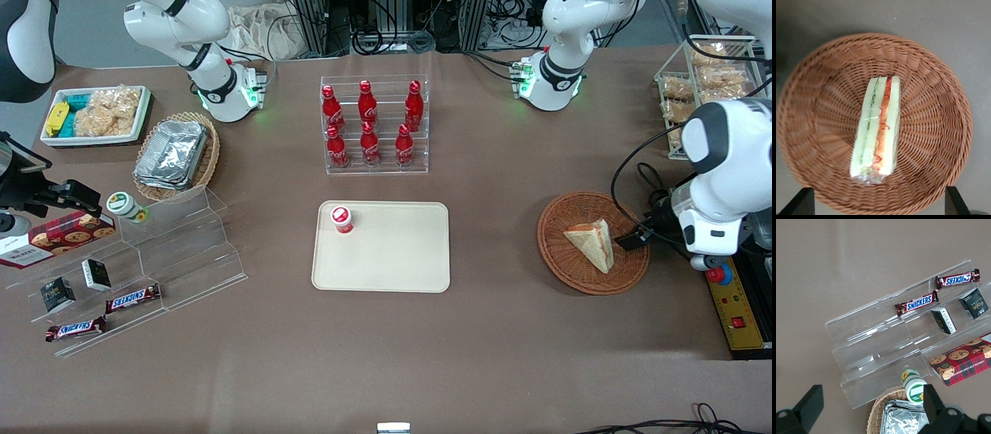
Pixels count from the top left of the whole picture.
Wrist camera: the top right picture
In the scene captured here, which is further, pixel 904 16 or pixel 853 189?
pixel 853 189

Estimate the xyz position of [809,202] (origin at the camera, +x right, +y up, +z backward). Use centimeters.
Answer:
(-4.3, -5.7, -14.4)

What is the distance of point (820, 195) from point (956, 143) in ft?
0.755

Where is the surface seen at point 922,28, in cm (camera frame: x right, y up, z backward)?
(6.1, 12.5, -35.0)

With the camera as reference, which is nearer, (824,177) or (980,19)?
(980,19)

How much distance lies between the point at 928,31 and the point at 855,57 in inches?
4.79

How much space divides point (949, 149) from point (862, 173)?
6.07 inches

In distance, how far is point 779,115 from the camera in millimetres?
355

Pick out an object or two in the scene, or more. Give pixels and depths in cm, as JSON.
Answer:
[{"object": "round reddish-brown woven wicker basket", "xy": [811, 156], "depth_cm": 39.4}]

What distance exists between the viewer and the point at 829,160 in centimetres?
40.8

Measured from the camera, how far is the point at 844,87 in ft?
1.225

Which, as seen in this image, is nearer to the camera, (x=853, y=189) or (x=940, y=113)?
(x=940, y=113)

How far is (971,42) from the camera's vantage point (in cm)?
34.5

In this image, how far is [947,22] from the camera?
343 millimetres

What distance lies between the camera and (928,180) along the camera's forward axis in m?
0.372

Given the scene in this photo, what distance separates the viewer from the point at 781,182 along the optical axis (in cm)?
44.4

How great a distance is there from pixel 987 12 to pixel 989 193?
12.48 inches

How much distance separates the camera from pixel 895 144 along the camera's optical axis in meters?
0.302
